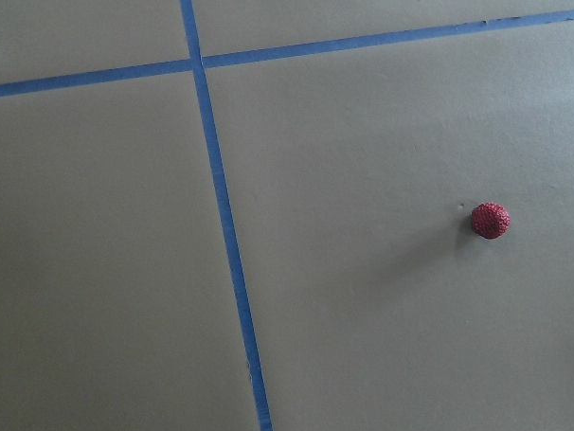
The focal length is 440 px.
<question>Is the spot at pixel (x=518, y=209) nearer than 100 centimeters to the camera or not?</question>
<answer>Yes.</answer>
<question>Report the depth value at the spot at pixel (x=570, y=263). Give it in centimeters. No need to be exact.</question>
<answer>~40 centimeters.</answer>
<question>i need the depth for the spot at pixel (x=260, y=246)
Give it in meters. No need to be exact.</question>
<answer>~0.37 meters.</answer>
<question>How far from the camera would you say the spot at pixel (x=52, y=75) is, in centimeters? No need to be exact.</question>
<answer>~35 centimeters.</answer>
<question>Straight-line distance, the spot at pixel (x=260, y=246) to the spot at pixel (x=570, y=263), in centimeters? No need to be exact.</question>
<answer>~28 centimeters.</answer>
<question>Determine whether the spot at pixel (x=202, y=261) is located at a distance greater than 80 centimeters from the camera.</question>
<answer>No.</answer>
